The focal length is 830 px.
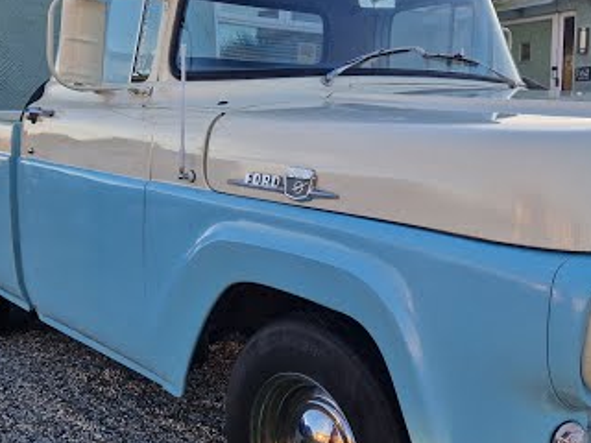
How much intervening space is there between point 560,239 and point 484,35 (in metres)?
2.10

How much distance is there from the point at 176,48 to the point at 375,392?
1.70 m

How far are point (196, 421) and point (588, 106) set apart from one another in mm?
2348

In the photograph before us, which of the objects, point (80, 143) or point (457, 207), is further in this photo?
point (80, 143)

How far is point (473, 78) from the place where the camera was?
3424 mm

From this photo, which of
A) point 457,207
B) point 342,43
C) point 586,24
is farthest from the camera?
point 586,24

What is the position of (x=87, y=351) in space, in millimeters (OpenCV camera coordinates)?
(-1197, 761, 4990)

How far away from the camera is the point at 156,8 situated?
3378 mm

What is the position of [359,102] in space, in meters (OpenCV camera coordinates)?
(0.22, -0.40, 2.84)

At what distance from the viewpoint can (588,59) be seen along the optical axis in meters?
12.1

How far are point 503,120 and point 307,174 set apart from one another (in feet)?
1.88

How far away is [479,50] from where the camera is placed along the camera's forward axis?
359cm

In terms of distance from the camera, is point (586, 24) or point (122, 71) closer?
point (122, 71)

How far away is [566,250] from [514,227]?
128 millimetres

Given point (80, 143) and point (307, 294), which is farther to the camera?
point (80, 143)

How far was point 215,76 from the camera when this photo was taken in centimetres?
313

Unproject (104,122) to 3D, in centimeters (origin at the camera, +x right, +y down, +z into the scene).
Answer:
(-75, -39, 343)

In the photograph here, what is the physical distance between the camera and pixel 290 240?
234 cm

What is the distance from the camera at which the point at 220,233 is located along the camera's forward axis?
2.60m

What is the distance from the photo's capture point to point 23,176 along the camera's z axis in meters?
4.02

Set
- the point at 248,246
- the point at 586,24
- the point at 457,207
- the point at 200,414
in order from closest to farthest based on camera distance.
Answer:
the point at 457,207, the point at 248,246, the point at 200,414, the point at 586,24

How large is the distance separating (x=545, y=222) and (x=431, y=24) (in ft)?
6.24

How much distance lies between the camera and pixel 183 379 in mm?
2882
